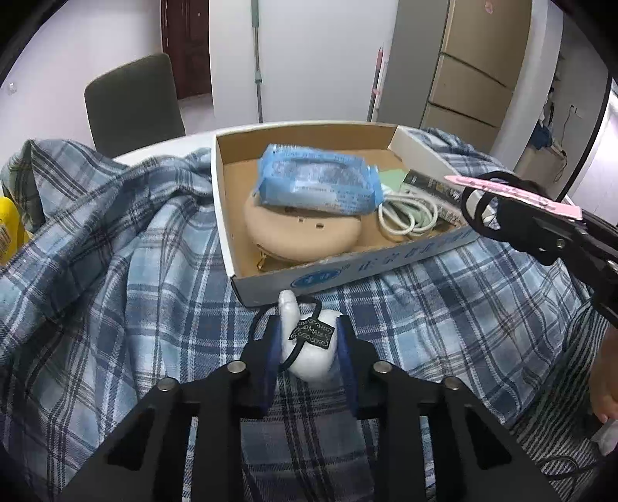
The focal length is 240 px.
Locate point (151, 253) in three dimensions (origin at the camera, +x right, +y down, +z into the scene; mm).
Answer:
(-113, -5, 145)

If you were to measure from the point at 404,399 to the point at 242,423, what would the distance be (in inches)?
3.69

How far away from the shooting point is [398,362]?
0.444ft

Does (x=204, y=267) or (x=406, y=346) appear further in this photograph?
(x=204, y=267)

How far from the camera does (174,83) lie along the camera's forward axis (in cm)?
62.1

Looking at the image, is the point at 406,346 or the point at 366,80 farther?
the point at 366,80

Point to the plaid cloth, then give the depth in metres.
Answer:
(116,271), 0.128 metres

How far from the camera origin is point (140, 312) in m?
0.129

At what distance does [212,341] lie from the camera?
0.442 feet

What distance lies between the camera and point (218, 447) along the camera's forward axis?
0.144 feet

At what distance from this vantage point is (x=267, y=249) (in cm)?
14.1

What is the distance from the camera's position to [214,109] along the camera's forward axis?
1033 millimetres

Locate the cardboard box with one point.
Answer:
[231, 239]

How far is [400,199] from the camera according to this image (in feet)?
0.626

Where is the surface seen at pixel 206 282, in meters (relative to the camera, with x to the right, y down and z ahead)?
(-0.074, 0.015, 0.160)

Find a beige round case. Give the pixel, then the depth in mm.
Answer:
(301, 231), 146 mm

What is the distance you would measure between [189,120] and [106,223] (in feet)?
9.747

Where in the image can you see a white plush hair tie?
(309, 347)

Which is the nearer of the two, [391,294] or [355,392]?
[355,392]

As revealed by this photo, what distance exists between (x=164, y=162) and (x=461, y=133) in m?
1.204

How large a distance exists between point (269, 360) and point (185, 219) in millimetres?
146
